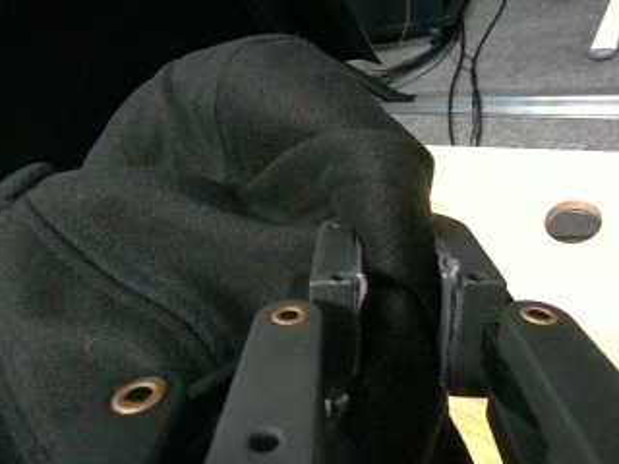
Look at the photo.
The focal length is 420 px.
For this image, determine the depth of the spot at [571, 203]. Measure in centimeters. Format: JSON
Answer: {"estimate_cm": 39.0}
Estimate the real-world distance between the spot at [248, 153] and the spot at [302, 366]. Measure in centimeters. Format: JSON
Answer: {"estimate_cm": 11.9}
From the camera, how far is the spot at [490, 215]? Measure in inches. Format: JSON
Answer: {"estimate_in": 16.9}
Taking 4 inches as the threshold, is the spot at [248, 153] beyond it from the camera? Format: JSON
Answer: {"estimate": true}
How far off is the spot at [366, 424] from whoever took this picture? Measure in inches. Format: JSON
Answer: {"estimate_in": 3.3}
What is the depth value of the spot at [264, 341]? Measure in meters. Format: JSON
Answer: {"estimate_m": 0.067}
